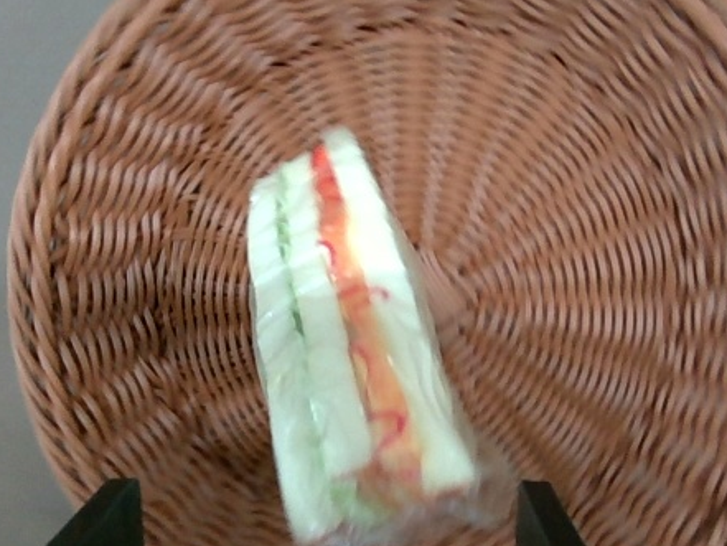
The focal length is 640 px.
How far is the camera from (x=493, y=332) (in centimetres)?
26.4

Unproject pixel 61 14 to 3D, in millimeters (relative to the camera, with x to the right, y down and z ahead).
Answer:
(-126, -108, 272)

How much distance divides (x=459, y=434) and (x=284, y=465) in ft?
0.15

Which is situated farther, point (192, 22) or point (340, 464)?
point (192, 22)

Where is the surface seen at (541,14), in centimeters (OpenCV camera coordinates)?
(6.8, -9.8, 24.2)

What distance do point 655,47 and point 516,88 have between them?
2.06 inches

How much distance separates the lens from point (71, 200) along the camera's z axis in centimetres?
23.2

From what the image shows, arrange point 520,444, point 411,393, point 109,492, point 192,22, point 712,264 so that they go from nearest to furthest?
point 109,492
point 411,393
point 192,22
point 712,264
point 520,444

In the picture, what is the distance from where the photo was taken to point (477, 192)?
0.26 m

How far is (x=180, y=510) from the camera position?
25.3 centimetres

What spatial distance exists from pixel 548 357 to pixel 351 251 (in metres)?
0.12

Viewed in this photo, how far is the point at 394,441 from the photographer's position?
158 millimetres

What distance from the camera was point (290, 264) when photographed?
19.5 cm

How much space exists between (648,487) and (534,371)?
0.06 m

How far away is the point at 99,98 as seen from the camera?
22.5 centimetres

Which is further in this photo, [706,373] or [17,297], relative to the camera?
[706,373]

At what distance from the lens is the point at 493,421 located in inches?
10.57

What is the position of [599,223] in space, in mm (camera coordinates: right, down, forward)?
(96, -20, 258)

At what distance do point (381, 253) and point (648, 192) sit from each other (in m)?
0.13

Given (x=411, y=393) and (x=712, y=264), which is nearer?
(x=411, y=393)

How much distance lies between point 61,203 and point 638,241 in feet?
0.73

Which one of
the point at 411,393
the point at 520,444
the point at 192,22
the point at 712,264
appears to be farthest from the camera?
the point at 520,444

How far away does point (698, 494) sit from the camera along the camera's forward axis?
0.24 m
